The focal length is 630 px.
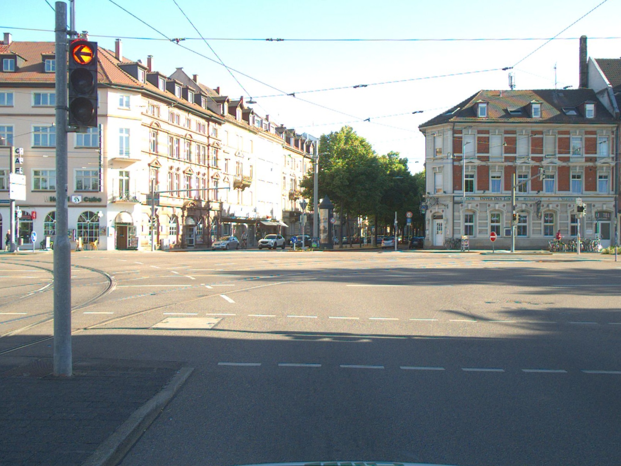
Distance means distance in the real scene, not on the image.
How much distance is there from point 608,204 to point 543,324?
53.0 metres

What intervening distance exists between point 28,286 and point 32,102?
4707 cm

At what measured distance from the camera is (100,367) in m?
6.60

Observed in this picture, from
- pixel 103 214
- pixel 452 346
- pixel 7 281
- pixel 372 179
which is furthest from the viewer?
pixel 372 179

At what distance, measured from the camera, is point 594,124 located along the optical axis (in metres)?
57.2

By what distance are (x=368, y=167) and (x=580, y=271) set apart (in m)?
47.7

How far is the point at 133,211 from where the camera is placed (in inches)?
2308

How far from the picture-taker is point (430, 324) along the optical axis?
33.3ft

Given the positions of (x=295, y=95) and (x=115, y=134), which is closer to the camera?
(x=295, y=95)

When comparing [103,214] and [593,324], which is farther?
[103,214]

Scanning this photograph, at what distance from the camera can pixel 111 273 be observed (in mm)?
20719

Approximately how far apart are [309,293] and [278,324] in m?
4.83

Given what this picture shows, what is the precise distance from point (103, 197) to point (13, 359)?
174 feet

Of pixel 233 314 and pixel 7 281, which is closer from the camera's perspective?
pixel 233 314

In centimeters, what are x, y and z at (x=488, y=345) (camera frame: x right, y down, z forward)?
(240, 145, 843)

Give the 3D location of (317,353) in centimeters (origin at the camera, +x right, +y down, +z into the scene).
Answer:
(9, 141, 769)

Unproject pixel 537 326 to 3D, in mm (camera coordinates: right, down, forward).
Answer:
(3730, 1456, 10253)

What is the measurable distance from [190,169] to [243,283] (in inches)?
2127

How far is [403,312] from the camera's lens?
11.6 metres

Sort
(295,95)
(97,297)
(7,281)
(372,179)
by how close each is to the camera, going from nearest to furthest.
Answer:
1. (97,297)
2. (7,281)
3. (295,95)
4. (372,179)

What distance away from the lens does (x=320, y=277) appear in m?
19.1

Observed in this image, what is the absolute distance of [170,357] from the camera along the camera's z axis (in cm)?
728

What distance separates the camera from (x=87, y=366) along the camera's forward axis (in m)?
6.85
